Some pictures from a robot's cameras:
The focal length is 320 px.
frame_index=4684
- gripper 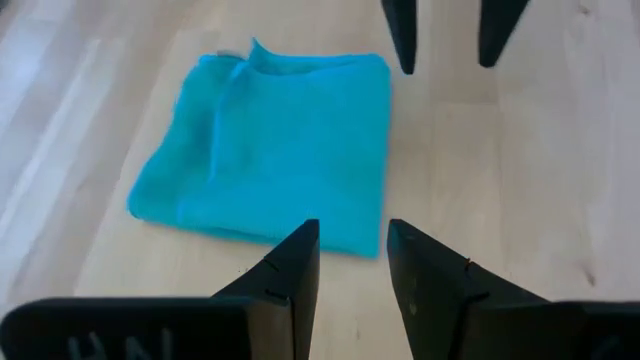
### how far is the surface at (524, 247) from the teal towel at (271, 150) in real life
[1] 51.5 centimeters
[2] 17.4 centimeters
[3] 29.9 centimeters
2

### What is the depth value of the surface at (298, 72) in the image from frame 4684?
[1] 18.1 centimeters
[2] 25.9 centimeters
2

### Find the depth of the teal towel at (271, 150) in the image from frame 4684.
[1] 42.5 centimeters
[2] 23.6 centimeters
2

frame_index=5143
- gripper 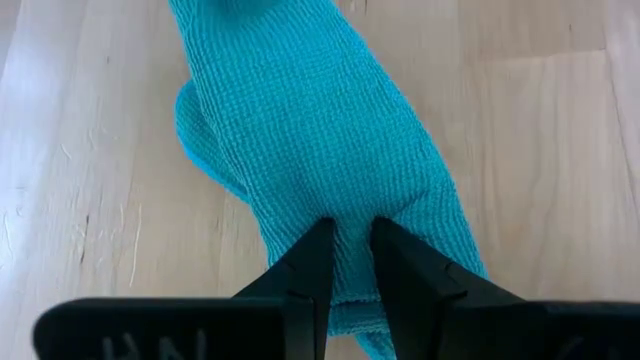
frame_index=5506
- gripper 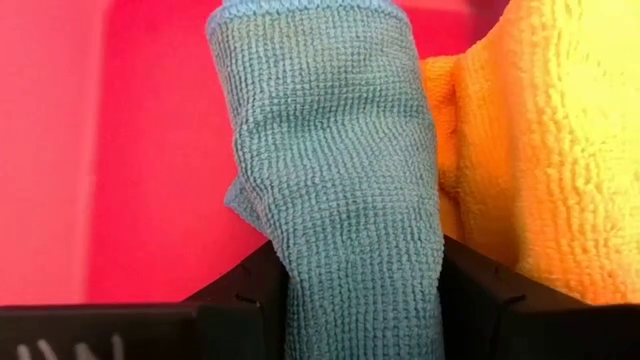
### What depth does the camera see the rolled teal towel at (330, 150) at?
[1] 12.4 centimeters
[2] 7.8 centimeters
2

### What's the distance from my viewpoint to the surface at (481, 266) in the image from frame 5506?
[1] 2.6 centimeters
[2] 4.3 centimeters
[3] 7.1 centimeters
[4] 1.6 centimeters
3

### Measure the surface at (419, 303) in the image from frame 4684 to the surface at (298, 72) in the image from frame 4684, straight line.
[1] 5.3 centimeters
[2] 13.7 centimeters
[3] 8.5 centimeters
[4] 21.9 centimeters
4

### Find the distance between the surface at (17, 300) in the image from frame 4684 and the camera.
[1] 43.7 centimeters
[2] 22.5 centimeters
2

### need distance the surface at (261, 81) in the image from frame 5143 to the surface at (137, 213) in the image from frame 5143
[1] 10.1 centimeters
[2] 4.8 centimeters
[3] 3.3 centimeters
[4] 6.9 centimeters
4

